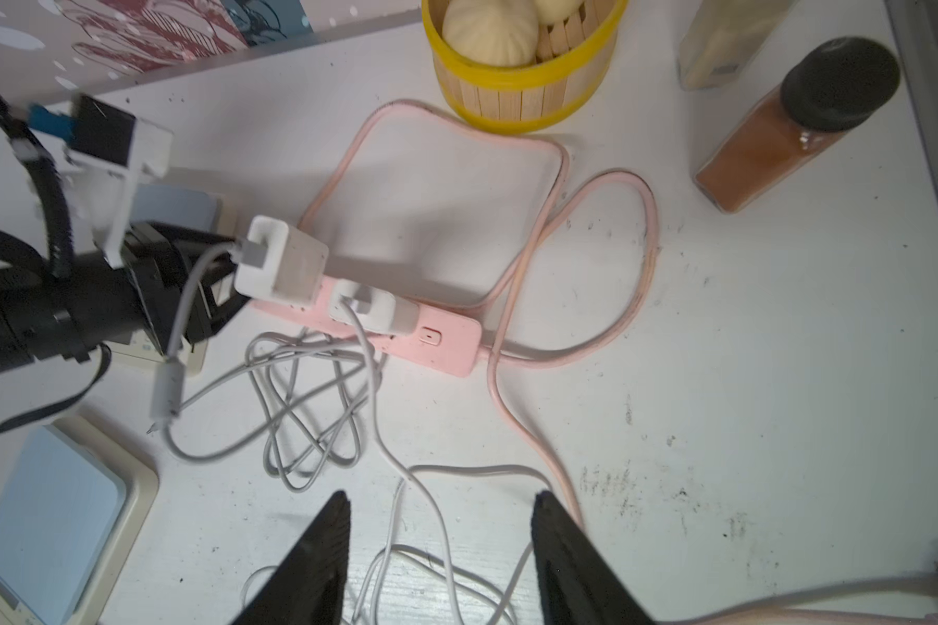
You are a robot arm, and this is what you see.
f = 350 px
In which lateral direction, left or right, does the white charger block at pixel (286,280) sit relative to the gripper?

Left

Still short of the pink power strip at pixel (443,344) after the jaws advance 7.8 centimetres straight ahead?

Yes

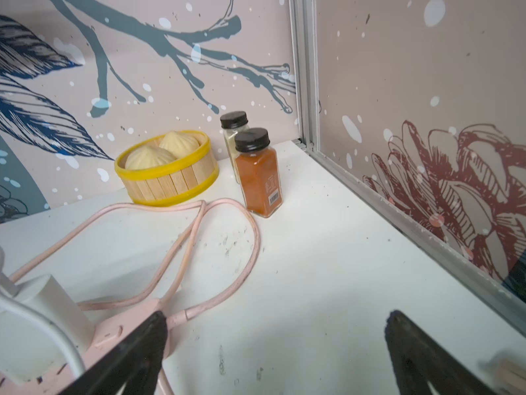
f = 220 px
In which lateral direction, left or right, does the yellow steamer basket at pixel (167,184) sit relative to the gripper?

Left

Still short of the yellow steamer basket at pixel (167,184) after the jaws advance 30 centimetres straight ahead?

No

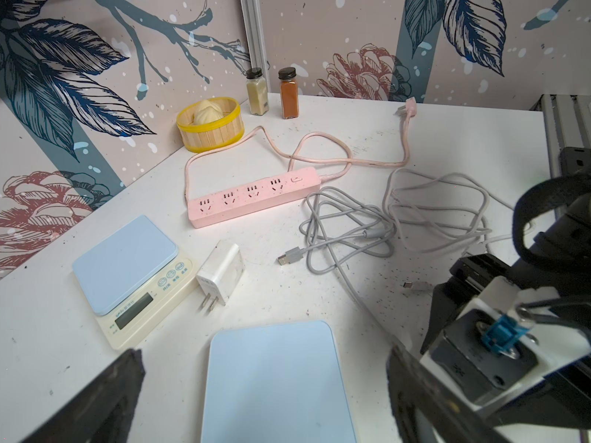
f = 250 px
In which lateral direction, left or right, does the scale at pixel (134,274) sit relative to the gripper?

Left

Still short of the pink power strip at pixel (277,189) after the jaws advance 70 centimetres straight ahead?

No

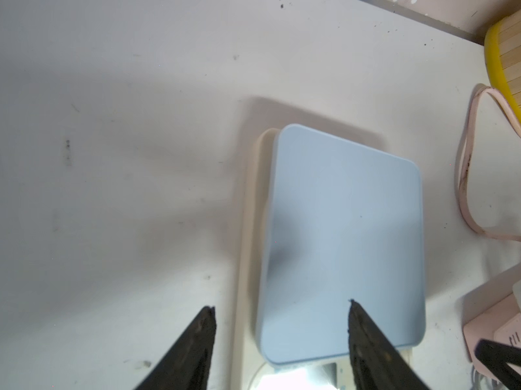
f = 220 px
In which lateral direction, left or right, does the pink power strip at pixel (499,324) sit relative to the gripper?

Right

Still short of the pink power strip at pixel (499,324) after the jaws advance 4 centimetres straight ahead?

Yes

